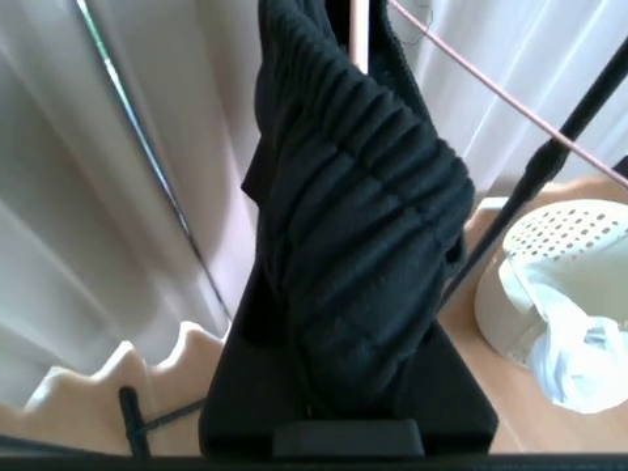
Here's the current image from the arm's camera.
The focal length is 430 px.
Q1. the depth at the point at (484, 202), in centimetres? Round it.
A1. Maybe 139 cm.

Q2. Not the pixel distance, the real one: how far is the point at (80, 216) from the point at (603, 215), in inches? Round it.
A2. It comes to 49 in.

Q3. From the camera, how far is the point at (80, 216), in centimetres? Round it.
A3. About 71 cm.

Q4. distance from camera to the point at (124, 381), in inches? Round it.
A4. Around 47 in.

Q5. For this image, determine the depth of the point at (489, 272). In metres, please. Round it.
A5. That's 1.13 m.

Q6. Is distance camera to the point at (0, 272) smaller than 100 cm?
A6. yes

